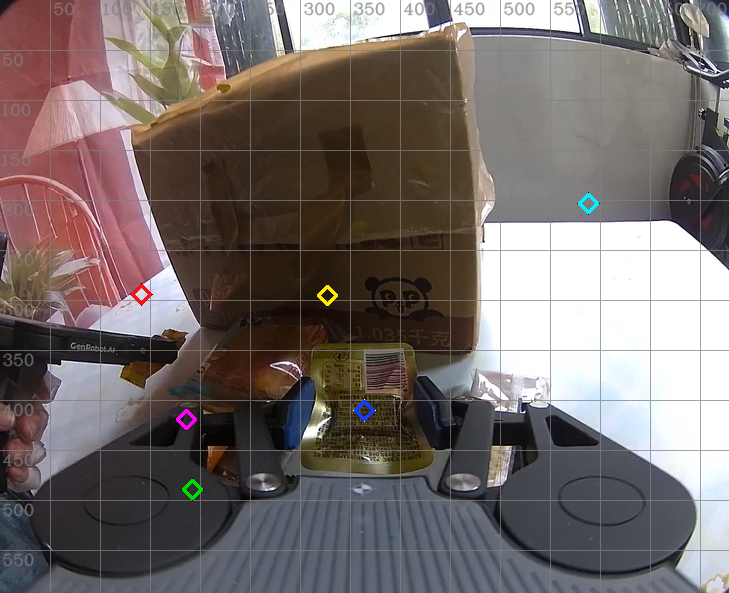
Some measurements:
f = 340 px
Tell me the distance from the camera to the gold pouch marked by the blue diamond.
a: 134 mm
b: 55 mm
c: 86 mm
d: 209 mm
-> a
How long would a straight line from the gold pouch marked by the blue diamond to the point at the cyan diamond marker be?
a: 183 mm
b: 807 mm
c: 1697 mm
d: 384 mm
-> c
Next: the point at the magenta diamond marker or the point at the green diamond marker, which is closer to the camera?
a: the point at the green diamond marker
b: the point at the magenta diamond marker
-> a
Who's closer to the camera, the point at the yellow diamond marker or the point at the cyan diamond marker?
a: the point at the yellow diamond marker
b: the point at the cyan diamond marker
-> a
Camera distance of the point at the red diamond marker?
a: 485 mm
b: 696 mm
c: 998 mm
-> a
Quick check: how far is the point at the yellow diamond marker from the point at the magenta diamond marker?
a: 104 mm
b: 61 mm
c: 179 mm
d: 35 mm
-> c
